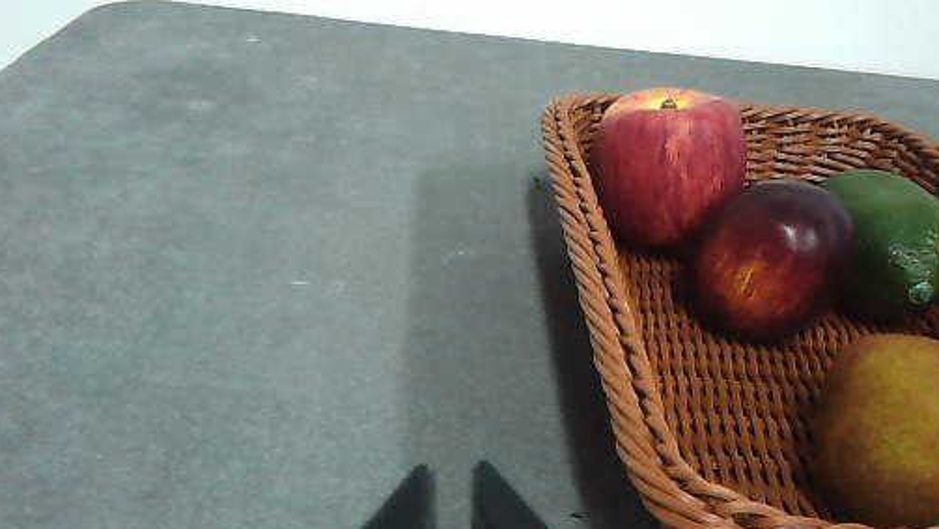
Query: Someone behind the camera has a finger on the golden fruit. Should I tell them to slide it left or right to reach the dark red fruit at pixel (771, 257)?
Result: left
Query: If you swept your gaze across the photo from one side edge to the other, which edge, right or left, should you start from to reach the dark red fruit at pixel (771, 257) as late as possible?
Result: left
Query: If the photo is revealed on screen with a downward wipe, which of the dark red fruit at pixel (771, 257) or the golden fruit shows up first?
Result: the dark red fruit
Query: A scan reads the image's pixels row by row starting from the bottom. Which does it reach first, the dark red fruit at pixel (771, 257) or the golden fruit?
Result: the golden fruit
